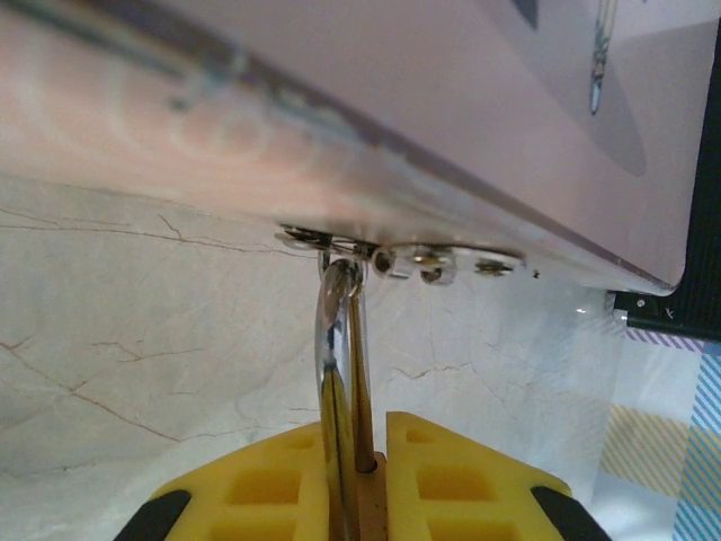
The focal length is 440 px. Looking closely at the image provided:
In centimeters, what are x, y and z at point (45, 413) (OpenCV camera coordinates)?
(-6.3, 2.9, 8.9)

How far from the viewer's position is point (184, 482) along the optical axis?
2.54 inches

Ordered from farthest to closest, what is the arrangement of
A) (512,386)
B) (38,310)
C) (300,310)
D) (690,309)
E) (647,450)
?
1. (647,450)
2. (690,309)
3. (512,386)
4. (300,310)
5. (38,310)

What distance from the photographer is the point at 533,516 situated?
57 millimetres

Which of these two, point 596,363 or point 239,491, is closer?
point 239,491

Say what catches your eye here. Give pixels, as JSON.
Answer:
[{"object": "clasp", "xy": [394, 257]}, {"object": "silver shackle", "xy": [335, 327]}]

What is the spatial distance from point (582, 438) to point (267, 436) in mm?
418

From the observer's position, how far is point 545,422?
34.0cm

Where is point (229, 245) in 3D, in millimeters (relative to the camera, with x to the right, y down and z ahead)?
(-33, -7, 116)

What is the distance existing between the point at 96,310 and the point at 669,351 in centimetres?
65.6

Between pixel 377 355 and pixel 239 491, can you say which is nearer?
pixel 239 491

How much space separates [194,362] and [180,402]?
11mm

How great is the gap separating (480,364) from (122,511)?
0.183 m

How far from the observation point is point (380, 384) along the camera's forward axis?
173 millimetres

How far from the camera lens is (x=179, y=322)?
10.8cm

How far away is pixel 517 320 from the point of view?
10.64 inches

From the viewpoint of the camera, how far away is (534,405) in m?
0.316

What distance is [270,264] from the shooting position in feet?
0.415
